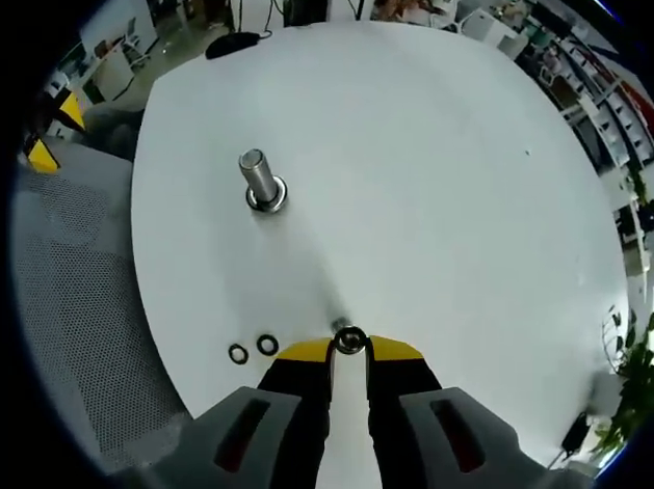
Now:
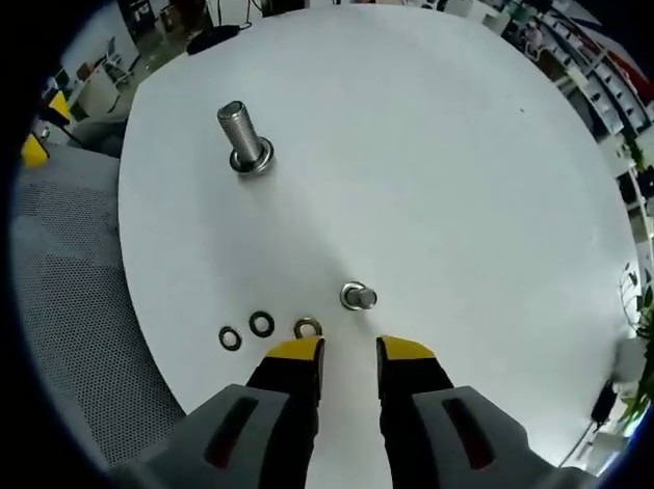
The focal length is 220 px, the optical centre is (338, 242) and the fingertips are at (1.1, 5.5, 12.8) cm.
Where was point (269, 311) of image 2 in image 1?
[274, 335]
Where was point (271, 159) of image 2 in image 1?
[285, 199]
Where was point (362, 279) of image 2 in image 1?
[357, 321]
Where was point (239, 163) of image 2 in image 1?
[255, 201]
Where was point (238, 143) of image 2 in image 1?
[256, 187]
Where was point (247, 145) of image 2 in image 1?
[264, 188]
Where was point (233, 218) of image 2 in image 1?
[246, 251]
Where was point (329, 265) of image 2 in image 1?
[330, 297]
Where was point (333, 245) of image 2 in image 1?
[335, 284]
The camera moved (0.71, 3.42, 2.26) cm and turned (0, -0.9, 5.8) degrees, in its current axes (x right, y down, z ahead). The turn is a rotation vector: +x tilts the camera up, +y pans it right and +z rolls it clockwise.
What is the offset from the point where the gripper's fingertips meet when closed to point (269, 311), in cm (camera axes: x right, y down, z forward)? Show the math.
Same point in image 1: (274, 335)
Lens distortion: too large to triangulate
Depth ≈ 14.7 cm
Right of the camera ≈ -5.0 cm
Down from the camera ≈ 5.0 cm
From the fingertips = (right, down, depth) - fingertips = (-5.0, 5.0, 14.7) - (1.1, 5.5, 12.8) = (-6.1, -0.5, 1.9) cm
Between the fingers? no
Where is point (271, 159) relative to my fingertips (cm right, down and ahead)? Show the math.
Same point in image 1: (285, 199)
Lens distortion: too large to triangulate
Depth ≈ 15.9 cm
Right of the camera ≈ -5.3 cm
Down from the camera ≈ -6.6 cm
From the fingertips = (right, down, depth) - fingertips = (-5.3, -6.6, 15.9) - (1.1, 5.5, 12.8) = (-6.4, -12.1, 3.1) cm
Between the fingers? no
